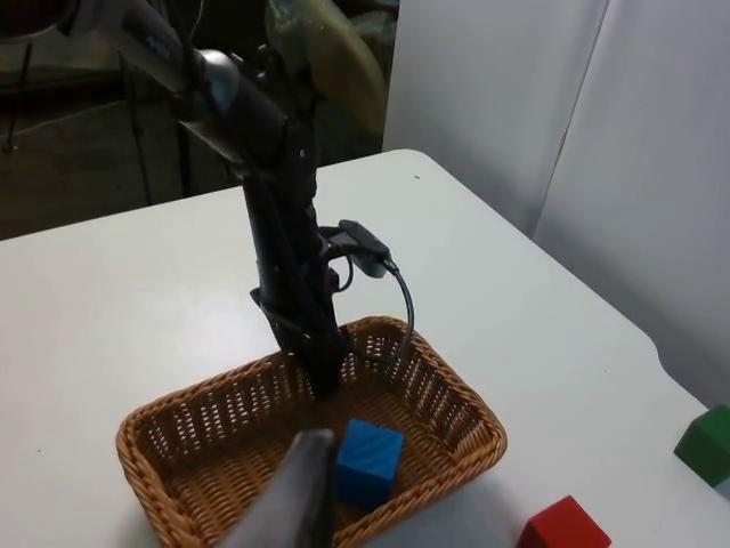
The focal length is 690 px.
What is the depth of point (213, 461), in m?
0.622
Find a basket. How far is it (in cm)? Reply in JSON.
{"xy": [201, 450], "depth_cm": 62.5}
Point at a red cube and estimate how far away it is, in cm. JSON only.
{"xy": [564, 525], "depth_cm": 56.7}
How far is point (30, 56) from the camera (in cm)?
248.2
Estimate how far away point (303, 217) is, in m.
0.573
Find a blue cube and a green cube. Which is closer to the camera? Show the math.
Blue cube: at (368, 456), depth ~ 57.8 cm
Green cube: at (703, 448), depth ~ 67.0 cm
Depths: 57.8 < 67.0
Closer to the camera: blue cube
